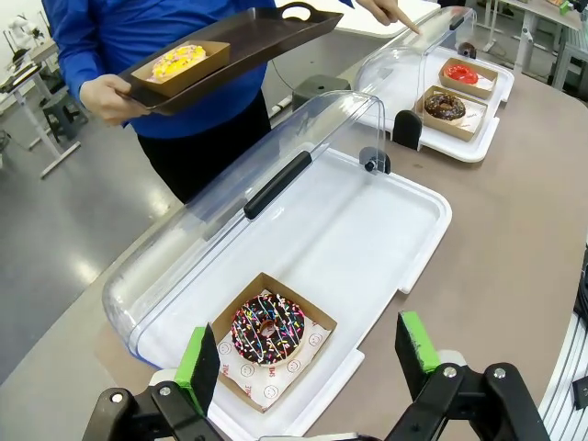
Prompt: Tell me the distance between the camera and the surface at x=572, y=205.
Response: Roughly 18.4 inches.

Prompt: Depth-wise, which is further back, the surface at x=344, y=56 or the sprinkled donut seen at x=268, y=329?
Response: the surface at x=344, y=56

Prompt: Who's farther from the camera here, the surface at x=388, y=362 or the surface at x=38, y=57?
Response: Looks like the surface at x=38, y=57.

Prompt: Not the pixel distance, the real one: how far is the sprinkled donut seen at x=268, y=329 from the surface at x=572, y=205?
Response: That's roughly 23.1 inches.

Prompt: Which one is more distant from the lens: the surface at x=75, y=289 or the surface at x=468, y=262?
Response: It's the surface at x=75, y=289.

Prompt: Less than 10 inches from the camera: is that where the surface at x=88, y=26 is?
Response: No.

